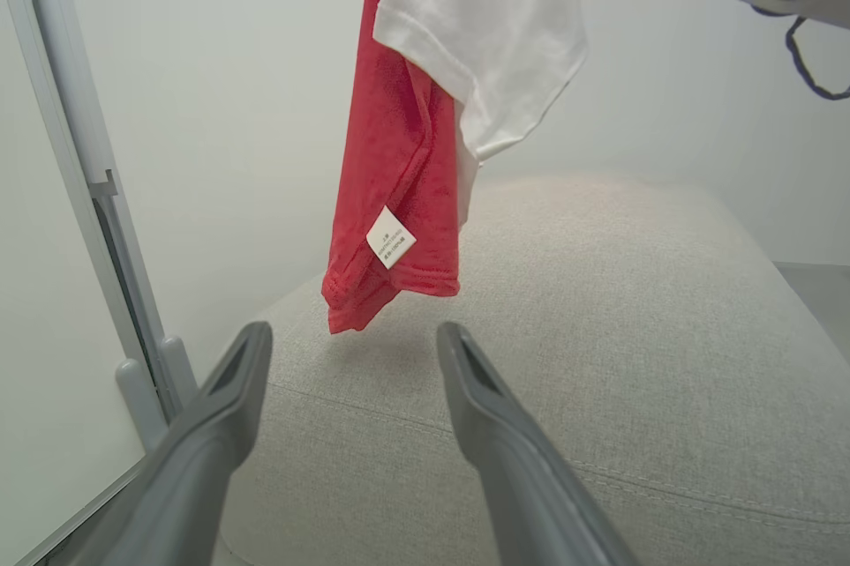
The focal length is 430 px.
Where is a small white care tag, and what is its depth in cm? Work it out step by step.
Position in the image: (390, 235)
Edge pixels: (374, 223), (403, 256)
Apparent span = sqrt((403 - 374)^2 + (256 - 223)^2) = 44 px
True span ≈ 2.6 cm
Distance = focal length * true span / apparent span = 430 * 2.6 / 44 = 25.4 cm
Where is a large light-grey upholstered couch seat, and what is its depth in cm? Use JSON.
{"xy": [640, 369], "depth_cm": 29.9}
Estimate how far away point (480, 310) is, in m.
0.39
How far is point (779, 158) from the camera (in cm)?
94.0
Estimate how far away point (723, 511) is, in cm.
22.5
